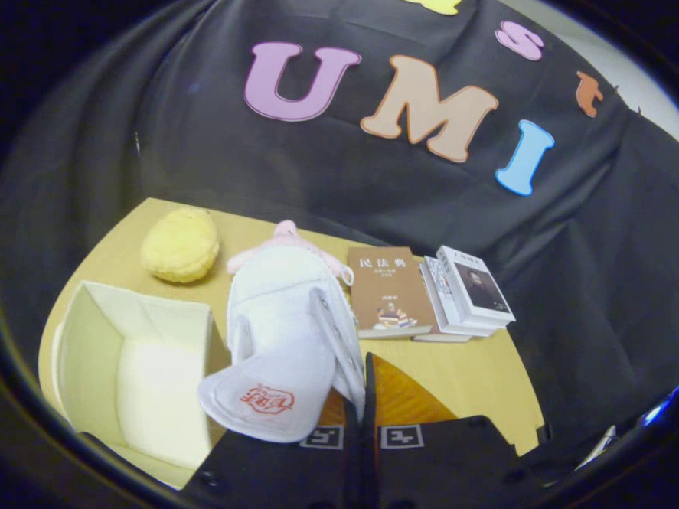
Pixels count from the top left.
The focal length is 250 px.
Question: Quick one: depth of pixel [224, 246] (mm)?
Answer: Roughly 571 millimeters.

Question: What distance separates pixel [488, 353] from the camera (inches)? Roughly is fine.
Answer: It's about 20 inches away.

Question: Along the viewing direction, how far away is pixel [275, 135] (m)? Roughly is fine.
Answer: 0.65 meters or so.

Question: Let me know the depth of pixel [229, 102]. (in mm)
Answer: The depth is 559 millimeters.

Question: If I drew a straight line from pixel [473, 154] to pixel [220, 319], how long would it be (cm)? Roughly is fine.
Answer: Close to 85 centimeters.

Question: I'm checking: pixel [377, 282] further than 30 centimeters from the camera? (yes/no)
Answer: yes

